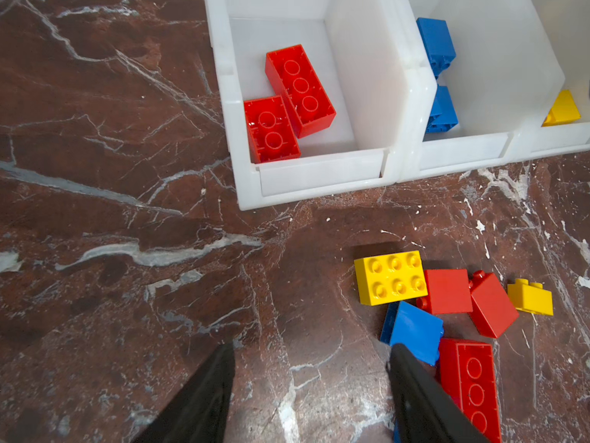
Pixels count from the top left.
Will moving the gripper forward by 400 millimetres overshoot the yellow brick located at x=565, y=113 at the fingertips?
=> yes
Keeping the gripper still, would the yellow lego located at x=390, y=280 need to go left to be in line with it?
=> yes
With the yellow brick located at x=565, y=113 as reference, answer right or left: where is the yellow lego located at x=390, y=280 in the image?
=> left
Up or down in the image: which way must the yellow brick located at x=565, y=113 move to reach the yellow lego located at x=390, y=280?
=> down
